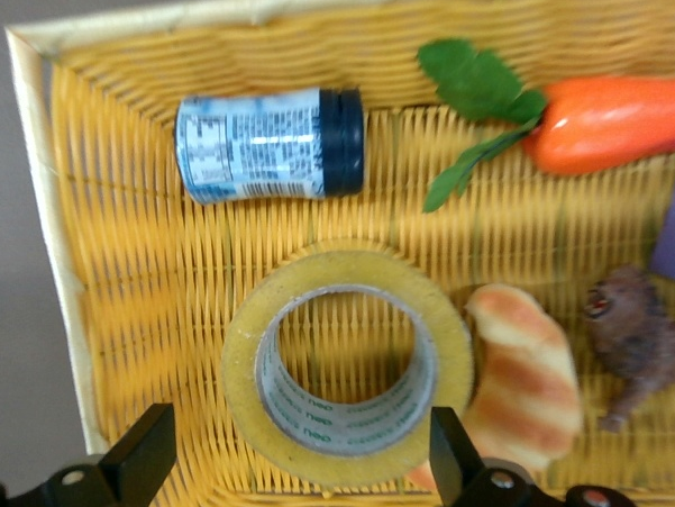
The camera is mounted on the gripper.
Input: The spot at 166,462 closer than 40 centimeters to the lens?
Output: Yes.
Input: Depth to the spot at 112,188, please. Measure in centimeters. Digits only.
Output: 20
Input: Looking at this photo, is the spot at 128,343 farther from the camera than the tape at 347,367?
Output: No.
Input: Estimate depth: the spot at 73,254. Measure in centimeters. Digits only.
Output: 19
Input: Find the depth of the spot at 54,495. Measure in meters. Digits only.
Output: 0.10
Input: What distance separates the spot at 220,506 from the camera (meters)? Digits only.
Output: 0.26
